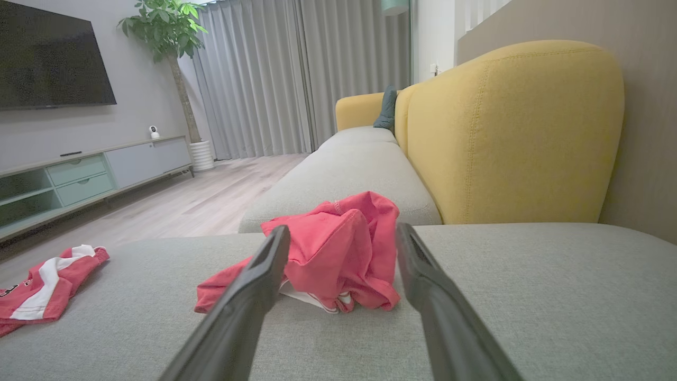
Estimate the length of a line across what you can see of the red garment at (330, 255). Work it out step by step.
True size ≈ 12.3 cm
Opposite edges: (329, 202), (333, 311)
Size in pixels = √((333 − 329)² + (311 − 202)²) = 109 px
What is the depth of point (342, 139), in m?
1.880
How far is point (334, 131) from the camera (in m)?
3.709
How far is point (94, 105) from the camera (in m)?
2.202
